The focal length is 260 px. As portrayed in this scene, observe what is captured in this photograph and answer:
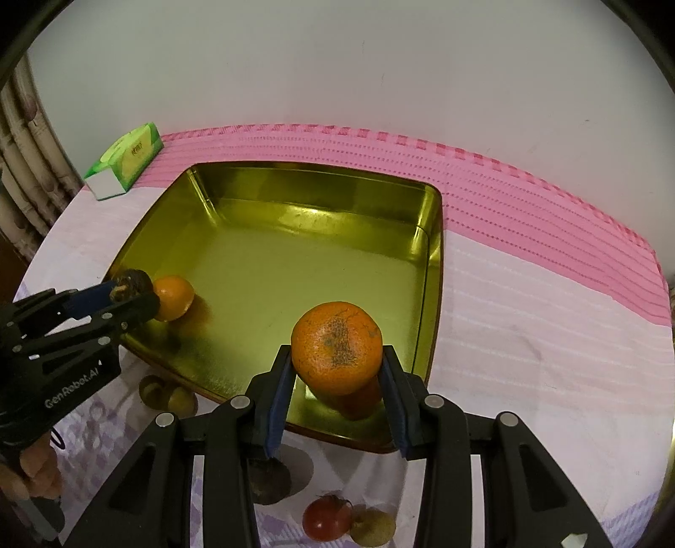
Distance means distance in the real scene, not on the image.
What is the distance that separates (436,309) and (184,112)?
1.669ft

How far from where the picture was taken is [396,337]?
6.64 inches

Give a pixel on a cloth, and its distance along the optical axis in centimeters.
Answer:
(527, 329), 16.3 centimeters

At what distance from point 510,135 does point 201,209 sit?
380mm

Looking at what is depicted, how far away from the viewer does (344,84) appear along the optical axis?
25.8 cm

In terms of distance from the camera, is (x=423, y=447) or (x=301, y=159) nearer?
(x=423, y=447)

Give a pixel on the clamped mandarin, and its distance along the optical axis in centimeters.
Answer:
(336, 347), 10.0 centimeters

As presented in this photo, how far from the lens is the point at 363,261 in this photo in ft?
0.660

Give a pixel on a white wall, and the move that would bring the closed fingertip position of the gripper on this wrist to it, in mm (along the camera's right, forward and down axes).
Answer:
(338,64), offset (1, 106, -312)

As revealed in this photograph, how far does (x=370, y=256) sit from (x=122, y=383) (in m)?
0.237

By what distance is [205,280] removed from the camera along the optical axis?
199 mm

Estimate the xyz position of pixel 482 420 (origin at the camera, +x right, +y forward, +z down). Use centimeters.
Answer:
(4.8, 6.8, 4.5)

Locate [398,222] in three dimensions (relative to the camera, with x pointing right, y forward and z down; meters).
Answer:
(0.052, 0.214, -0.055)

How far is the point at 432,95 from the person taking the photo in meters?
0.236

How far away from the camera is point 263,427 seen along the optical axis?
2.68 inches

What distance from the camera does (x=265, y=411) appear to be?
0.241 ft

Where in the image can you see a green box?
(127, 161)

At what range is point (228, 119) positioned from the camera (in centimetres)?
33.7

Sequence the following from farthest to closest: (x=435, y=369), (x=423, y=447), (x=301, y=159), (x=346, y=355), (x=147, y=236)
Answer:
(x=301, y=159), (x=147, y=236), (x=435, y=369), (x=346, y=355), (x=423, y=447)

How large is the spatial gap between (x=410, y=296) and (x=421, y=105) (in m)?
0.246

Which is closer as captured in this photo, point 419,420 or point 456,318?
point 419,420
